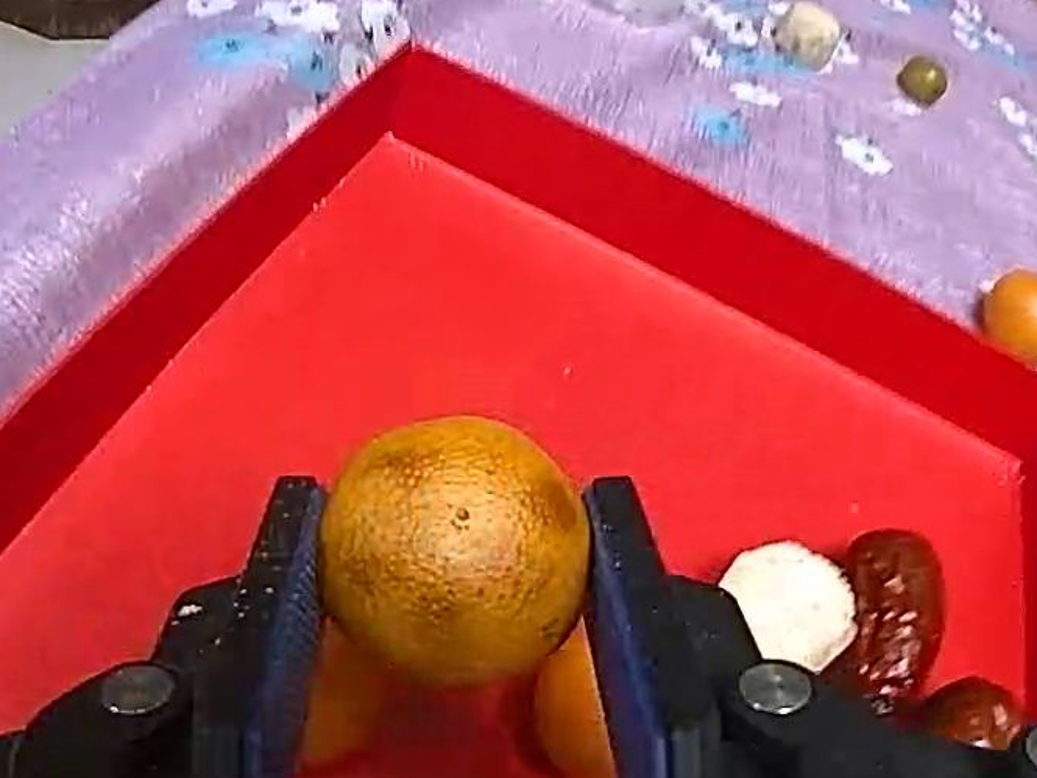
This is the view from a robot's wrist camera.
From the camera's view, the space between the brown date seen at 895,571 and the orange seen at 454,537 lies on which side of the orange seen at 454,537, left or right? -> right
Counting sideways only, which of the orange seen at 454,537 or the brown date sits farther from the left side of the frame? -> the brown date
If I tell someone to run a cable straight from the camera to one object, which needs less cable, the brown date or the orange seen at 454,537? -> the orange
